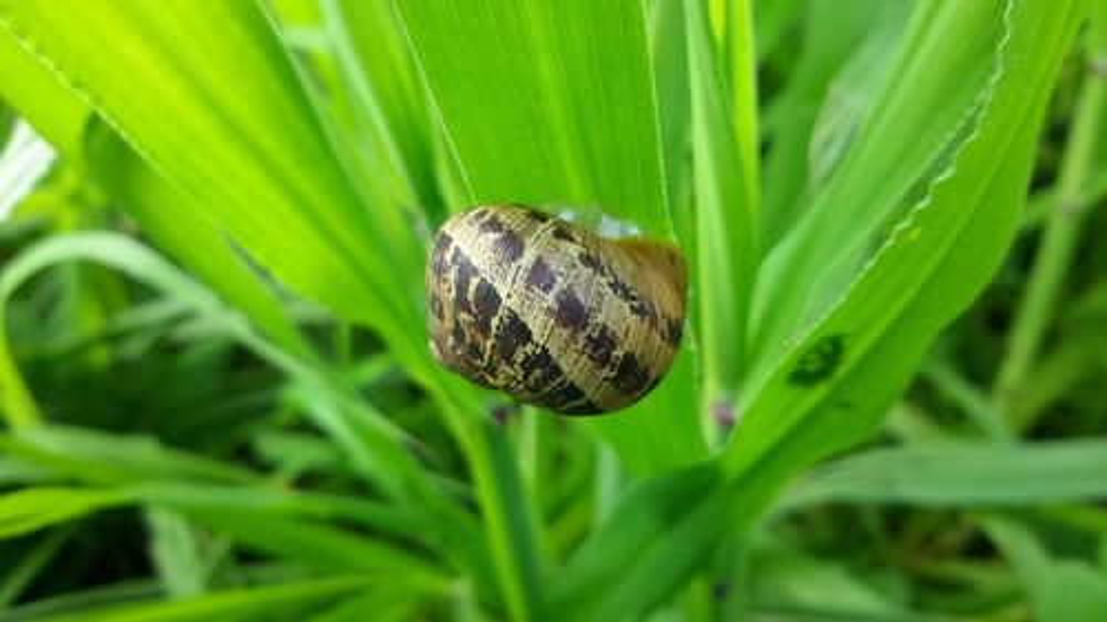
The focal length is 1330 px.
Question: what depth is the snail shell at 554,308 at
(1) 3 in
(2) 6 in
Answer: (2) 6 in

Question: In this picture, how far from the camera is the surface at 820,357?
(1) 3 in
(2) 6 in
Answer: (2) 6 in

Question: From the camera, how far is the surface at 973,167?
(1) 2 in
(2) 3 in
(3) 6 in
Answer: (3) 6 in

Question: What is the distance between the camera and the surface at 140,109? (Unit: inches) A rough figure will do.
Answer: 6 in.

Question: the depth at the surface at 623,224?
(1) 10 in
(2) 6 in
Answer: (2) 6 in

Question: how far is it the surface at 623,224 to the surface at 140,109
(1) 2 in
(2) 4 in
Answer: (1) 2 in

